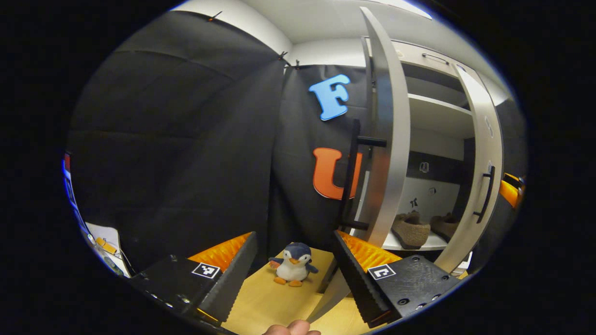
Operator: What's the distance between the toy penguin at 292,264 and the spot at 223,73? I need it in metres. Roughly is fine. Number only.
Robot: 0.91
Operator: Check if the toy penguin at 292,264 is closer to camera than the spot at 238,147. (yes/no)
Robot: yes
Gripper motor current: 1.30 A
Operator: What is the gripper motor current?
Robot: 1.30 A
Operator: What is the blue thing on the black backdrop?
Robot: It is a letter F.
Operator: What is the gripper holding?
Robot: Nothing; its jaws are open.
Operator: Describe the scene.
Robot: A wrist-mounted fisheye view shows an open gripper with orange-lined jaws above a light wooden surface, where a small plush toy sits. Behind it hang black fabric sheets with a blue and an orange letter. On the right, a pale cabinet stands open with a pair of woven brown items on a shelf.
